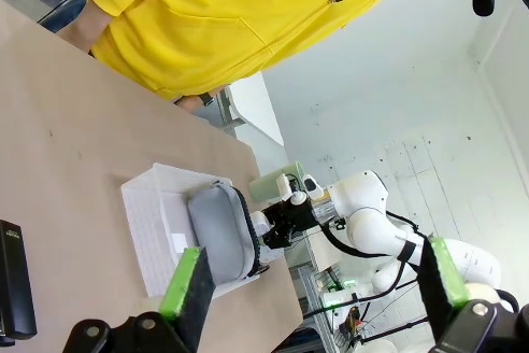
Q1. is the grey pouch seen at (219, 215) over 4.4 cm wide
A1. yes

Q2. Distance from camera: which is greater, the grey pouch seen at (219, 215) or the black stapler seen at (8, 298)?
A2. That's the grey pouch.

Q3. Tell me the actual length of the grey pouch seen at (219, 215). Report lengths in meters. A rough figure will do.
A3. It's 0.18 m long.

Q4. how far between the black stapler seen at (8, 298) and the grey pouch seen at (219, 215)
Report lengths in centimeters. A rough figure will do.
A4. About 48 cm, straight-line.

